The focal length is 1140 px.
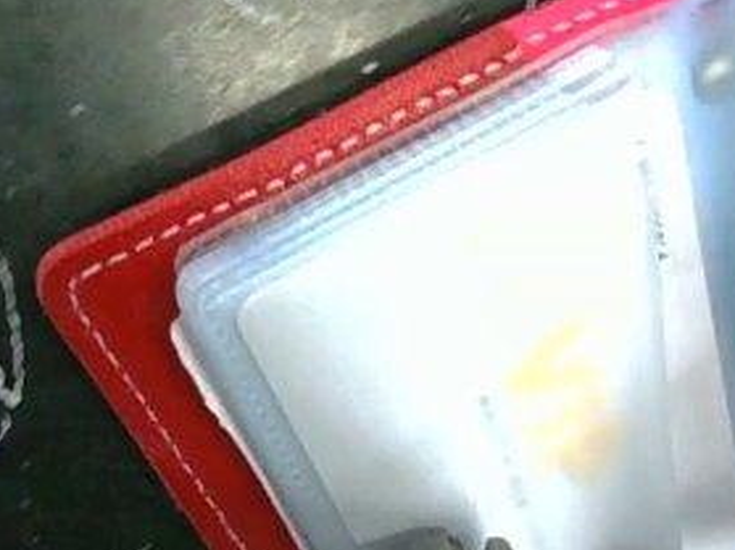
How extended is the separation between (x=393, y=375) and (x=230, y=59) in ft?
0.129

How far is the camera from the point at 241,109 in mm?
127

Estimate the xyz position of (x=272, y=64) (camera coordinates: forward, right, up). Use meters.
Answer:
(0.126, -0.010, 0.022)

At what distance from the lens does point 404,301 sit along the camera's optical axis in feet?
0.430

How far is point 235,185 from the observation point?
0.415 ft

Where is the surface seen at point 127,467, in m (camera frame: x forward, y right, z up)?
(0.140, -0.029, -0.024)

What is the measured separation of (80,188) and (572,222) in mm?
55

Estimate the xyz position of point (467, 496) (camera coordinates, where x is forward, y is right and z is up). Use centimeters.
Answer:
(14.4, 1.3, -2.9)

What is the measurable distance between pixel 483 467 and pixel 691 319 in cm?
3.4

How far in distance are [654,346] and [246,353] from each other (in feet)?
0.179

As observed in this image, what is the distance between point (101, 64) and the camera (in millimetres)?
120

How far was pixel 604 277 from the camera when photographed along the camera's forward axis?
140mm

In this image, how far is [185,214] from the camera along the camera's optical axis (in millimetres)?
126

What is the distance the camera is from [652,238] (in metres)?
0.141

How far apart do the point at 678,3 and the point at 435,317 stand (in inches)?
1.79

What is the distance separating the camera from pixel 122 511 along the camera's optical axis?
0.464 feet

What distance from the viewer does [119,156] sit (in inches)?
4.91

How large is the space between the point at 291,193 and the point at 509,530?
0.055 metres
